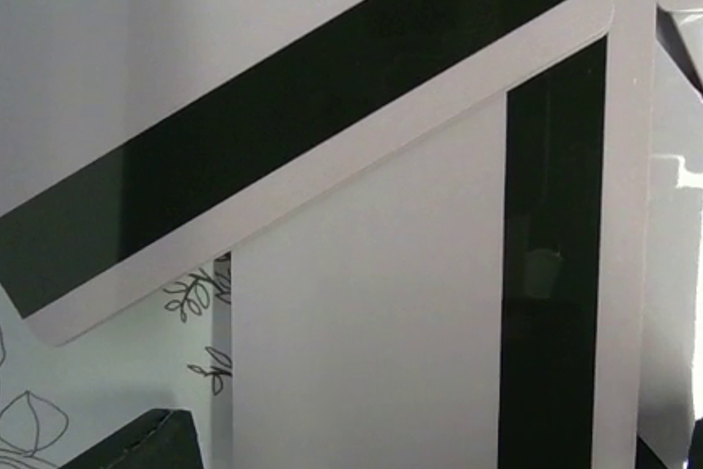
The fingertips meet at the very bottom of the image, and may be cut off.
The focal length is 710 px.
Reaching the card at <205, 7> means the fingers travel 3.2 cm left, 5.5 cm up and 1.9 cm forward.
